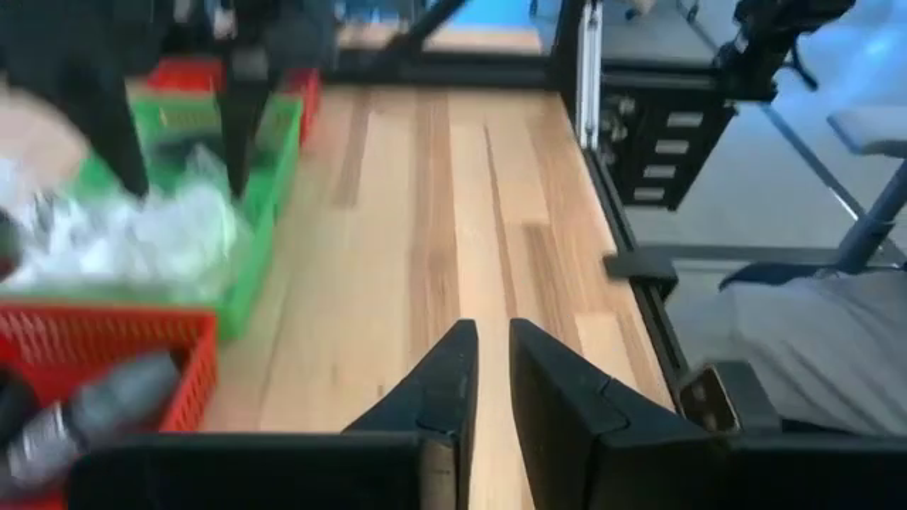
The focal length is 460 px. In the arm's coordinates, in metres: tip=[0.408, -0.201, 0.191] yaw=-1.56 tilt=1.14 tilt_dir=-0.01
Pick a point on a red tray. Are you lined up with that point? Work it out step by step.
Red tray: pixel (64, 342)
Where the gripper would land if it went straight down: below the picture
Offset right in the picture ≈ -0.247 m
Offset up in the picture ≈ 0.100 m
Picture right, in the arm's axes = (cos(yaw), sin(yaw)) = (cos(-1.56), sin(-1.56)) = (0.011, -1.000)
Picture up, in the arm's axes = (-sin(yaw), cos(yaw)) = (1.000, 0.011)
Move = offset right · picture right + offset up · picture up = -0.247 · (0.011, -1.000) + 0.100 · (1.000, 0.011) = (0.097, 0.248) m
Goal = tip + move = (0.408, -0.201) + (0.097, 0.248) = (0.505, 0.047) m
Length of the move = √(0.097² + 0.248²) = 0.266 m
Lined up (within 0.02 m)? 0.266 ≥ 0.02, so no
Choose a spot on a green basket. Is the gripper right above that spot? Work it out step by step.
Green basket: pixel (167, 114)
Where the gripper would land if it went straight down: below the picture
Offset right in the picture ≈ -0.272 m
Offset up in the picture ≈ 0.328 m
Picture right, in the arm's axes = (cos(yaw), sin(yaw)) = (cos(-1.56), sin(-1.56)) = (0.011, -1.000)
Picture up, in the arm's axes = (-sin(yaw), cos(yaw)) = (1.000, 0.011)
Move = offset right · picture right + offset up · picture up = -0.272 · (0.011, -1.000) + 0.328 · (1.000, 0.011) = (0.325, 0.276) m
Goal = tip + move = (0.408, -0.201) + (0.325, 0.276) = (0.733, 0.075) m
Length of the move = √(0.325² + 0.276²) = 0.426 m
Lined up (within 0.02 m)? 0.426 ≥ 0.02, so no
